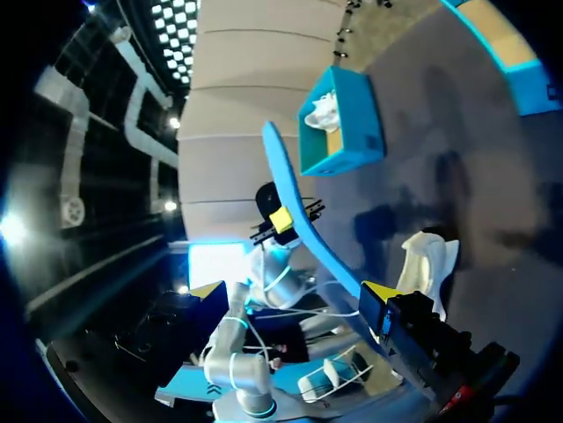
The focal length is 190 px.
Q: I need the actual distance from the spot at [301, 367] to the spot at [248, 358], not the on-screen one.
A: about 238.8 centimetres
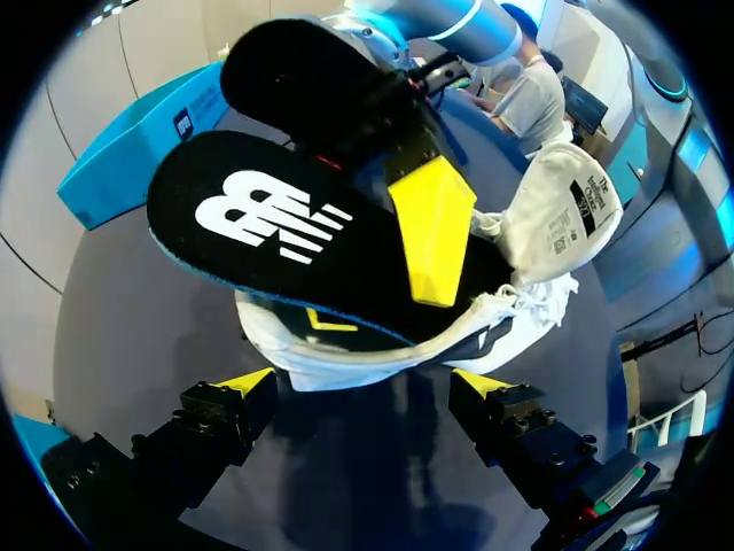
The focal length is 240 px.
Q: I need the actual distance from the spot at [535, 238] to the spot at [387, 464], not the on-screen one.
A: about 19.3 centimetres
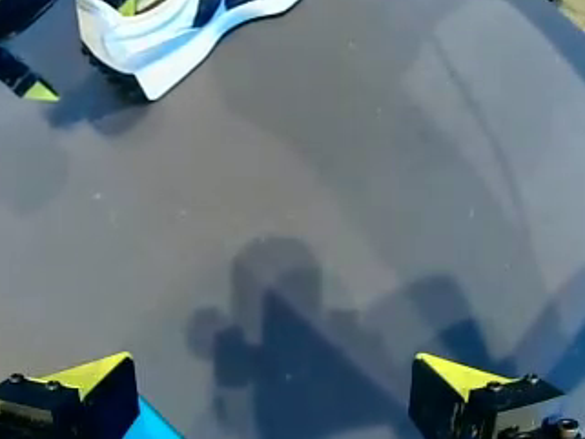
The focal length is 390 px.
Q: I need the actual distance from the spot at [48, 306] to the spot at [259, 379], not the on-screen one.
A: about 20.2 centimetres
